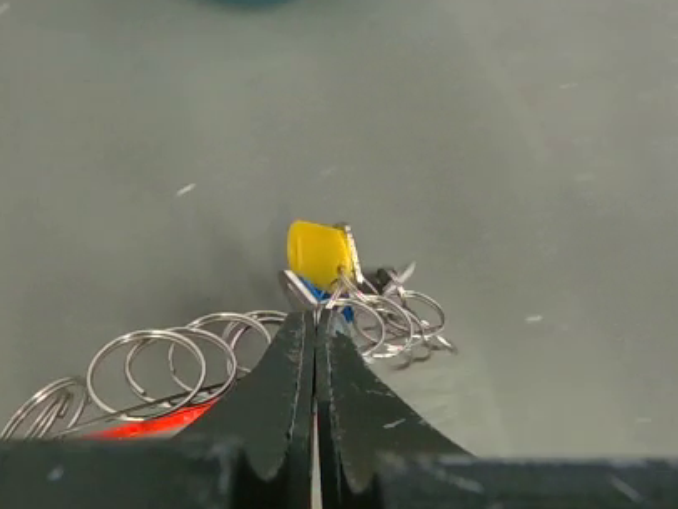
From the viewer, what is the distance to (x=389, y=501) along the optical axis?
0.033 metres

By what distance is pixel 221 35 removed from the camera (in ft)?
0.945

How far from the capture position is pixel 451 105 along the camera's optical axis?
315mm

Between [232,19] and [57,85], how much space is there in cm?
8.2

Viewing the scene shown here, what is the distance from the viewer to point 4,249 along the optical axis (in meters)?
0.248

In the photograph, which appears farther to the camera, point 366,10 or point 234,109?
point 366,10

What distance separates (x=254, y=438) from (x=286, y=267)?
199mm

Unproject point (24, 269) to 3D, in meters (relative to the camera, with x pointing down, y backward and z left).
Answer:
(0.006, -0.249, 0.123)

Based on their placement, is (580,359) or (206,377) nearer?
(206,377)

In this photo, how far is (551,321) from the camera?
311mm

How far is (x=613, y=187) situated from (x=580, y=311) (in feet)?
0.222

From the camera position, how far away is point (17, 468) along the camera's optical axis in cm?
3.3

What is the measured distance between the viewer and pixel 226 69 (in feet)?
0.939

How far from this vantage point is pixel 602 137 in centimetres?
33.7

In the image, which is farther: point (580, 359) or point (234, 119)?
point (580, 359)

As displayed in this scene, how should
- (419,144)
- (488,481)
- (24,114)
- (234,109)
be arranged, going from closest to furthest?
(488,481)
(24,114)
(234,109)
(419,144)

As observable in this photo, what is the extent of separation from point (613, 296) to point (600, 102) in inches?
3.95

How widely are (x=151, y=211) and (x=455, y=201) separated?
0.138 metres

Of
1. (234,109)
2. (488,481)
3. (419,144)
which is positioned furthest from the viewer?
(419,144)

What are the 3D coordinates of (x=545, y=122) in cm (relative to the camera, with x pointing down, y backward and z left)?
(-6.6, -32.9, -10.3)

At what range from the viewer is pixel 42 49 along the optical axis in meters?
0.265

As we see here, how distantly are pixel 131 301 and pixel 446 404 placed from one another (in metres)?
0.142

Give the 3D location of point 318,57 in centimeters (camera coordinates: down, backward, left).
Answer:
(-9.1, -30.0, 1.0)
